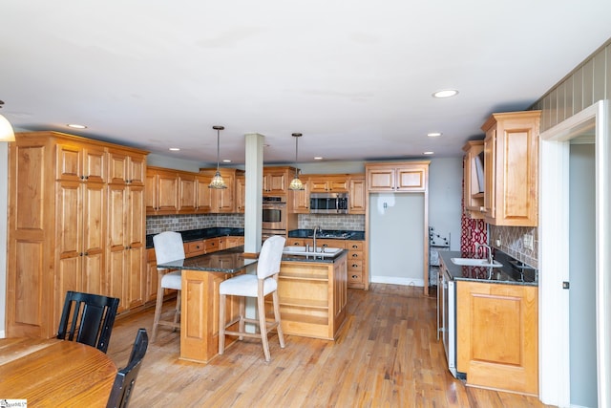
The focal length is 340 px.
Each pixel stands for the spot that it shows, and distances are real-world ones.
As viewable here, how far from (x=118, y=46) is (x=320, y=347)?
312 cm

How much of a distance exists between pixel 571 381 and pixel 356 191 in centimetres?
405

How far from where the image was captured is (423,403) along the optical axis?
2.49 metres

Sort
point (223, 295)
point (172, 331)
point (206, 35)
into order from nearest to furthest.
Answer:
point (206, 35)
point (223, 295)
point (172, 331)

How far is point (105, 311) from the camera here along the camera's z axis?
2.03 metres

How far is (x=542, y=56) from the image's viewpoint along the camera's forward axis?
74.2 inches

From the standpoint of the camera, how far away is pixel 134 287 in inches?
175

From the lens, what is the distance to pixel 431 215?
19.8 ft

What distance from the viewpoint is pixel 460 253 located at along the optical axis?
13.7 ft

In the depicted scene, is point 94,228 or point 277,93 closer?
point 277,93

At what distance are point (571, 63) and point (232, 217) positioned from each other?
20.2 feet

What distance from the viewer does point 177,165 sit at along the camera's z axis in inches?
245

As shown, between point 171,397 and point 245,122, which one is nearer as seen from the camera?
point 171,397

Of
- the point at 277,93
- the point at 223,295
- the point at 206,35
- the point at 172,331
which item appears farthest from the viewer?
the point at 172,331

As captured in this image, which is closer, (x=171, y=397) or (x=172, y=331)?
(x=171, y=397)

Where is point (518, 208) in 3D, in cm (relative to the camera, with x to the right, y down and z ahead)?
(171, 4, 269)

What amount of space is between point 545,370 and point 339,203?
13.1ft

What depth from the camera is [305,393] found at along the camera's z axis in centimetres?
262

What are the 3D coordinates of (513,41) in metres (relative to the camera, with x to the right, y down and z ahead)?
(1.04, -0.82, 1.69)

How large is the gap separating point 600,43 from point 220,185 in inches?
126

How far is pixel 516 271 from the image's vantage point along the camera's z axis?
2.93 m

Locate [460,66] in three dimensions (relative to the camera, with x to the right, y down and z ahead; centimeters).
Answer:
(93, -82, 200)

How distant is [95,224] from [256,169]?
200cm
